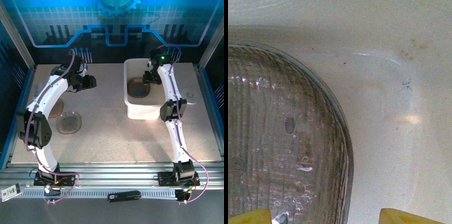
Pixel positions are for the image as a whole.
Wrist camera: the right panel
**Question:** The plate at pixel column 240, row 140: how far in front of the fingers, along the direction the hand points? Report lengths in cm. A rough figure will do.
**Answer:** about 6 centimetres

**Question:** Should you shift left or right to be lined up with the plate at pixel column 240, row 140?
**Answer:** left

